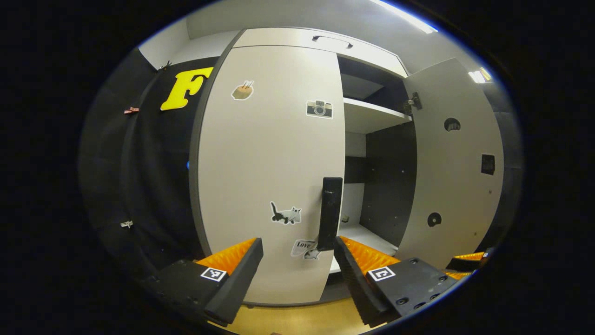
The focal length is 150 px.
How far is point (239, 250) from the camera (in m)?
0.110
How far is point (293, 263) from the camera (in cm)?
24.8
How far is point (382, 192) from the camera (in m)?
0.473
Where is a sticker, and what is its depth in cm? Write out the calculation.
Location: (286, 217)
Edge pixels: (272, 211), (300, 218)
Apparent size = √((300 − 272)² + (218 − 211)²) = 29 px
True size ≈ 4.9 cm
Depth = focal length × true size ÷ apparent size = 150 × 4.9 ÷ 29 = 25.3 cm
